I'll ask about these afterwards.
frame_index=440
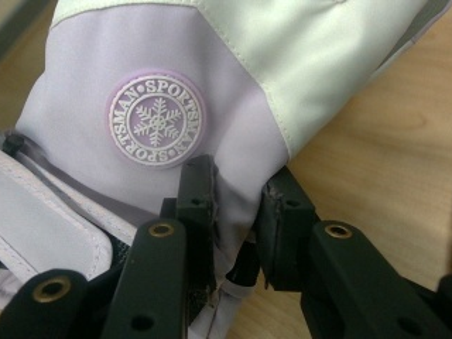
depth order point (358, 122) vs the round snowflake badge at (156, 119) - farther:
Point (358, 122).
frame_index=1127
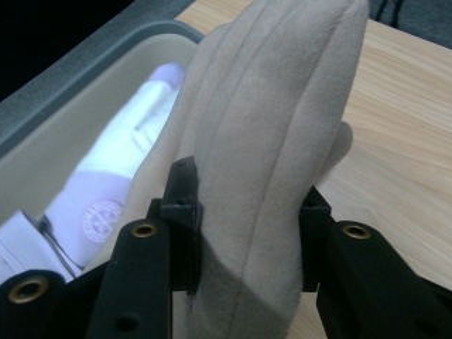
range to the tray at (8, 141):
225 millimetres.
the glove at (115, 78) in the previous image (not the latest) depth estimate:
77 millimetres.
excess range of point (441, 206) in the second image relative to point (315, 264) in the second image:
170 millimetres.
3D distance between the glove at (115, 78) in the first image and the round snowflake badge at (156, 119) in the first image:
15 millimetres.
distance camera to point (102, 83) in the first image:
78 millimetres.
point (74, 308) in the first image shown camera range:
48 millimetres.
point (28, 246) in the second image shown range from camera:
184 millimetres.
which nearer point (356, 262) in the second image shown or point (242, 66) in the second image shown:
Point (356, 262) in the second image shown.
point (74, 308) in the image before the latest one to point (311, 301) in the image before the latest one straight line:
54 millimetres.
